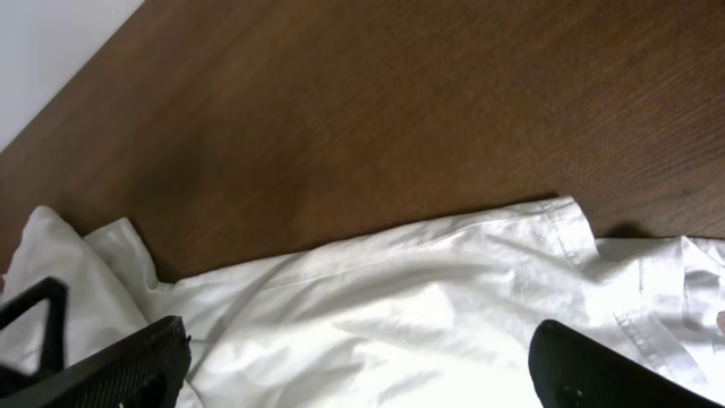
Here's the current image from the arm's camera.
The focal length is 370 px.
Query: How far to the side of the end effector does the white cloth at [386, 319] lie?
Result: 2.0cm right.
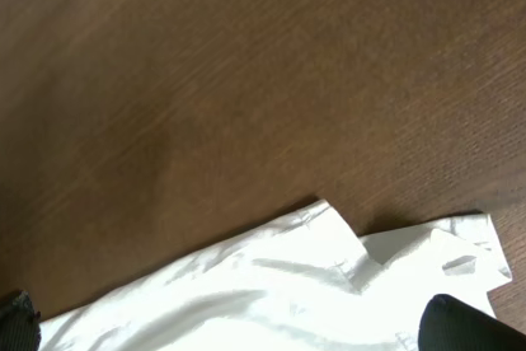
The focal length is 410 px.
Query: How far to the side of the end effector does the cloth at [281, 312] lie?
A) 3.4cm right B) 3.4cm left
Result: A
